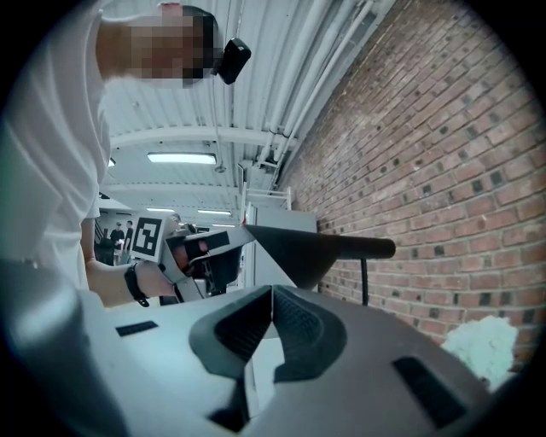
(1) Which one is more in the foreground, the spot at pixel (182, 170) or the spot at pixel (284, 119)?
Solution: The spot at pixel (284, 119).
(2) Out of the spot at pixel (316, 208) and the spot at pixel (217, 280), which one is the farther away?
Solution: The spot at pixel (316, 208).
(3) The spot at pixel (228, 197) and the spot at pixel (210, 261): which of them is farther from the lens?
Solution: The spot at pixel (228, 197).
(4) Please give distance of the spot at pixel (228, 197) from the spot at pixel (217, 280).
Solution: Roughly 3.75 meters.
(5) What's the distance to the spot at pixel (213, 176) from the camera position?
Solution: Roughly 2.82 meters.
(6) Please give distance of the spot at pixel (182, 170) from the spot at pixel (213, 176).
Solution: Roughly 0.73 meters.
